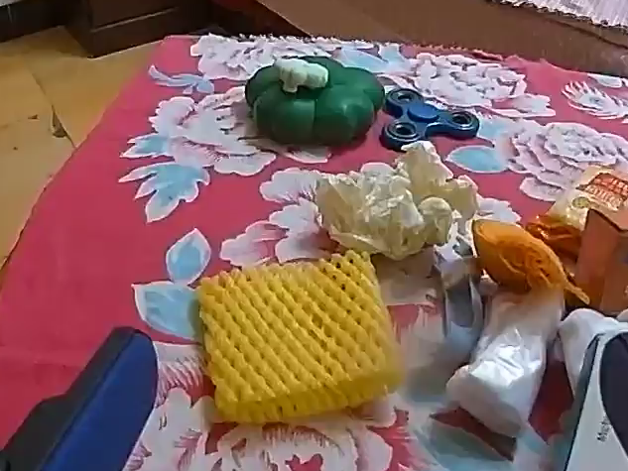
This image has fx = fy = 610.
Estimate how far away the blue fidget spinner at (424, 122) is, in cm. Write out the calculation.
Actual size: about 6.0 cm
Edge pixels: (392, 118), (478, 130)
Size in the image = sqrt((478 - 392)^2 + (130 - 118)^2) = 87 px
Depth = focal length * actual size / size in the image = 610 * 6.0 / 87 = 42.1 cm
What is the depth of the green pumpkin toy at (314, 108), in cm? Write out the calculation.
Actual size: about 6.3 cm
Edge pixels: (314, 57), (314, 149)
Size in the image = 149 - 57 = 92 px
Depth = focal length * actual size / size in the image = 610 * 6.3 / 92 = 41.8 cm
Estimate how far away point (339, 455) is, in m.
0.22
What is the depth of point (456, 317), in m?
0.28
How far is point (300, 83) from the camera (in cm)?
39.0
